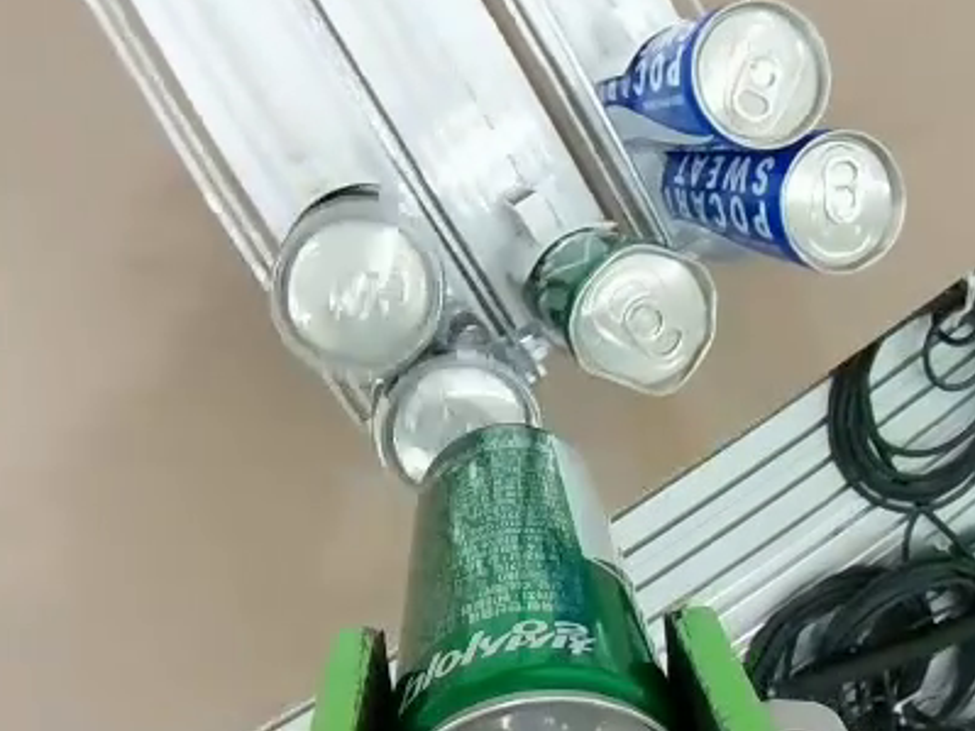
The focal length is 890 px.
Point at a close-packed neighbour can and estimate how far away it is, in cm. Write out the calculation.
Position in the image: (817, 204)
Opposite edges: (777, 149), (791, 261)
Apparent size = sqrt((791 - 777)**2 + (261 - 149)**2) = 113 px
Physical size ~ 4.0 cm
Depth = focal length * physical size / apparent size = 890 * 4.0 / 113 = 31.5 cm
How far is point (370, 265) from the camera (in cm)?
26.5
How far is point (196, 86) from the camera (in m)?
0.364
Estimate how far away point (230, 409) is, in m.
0.413
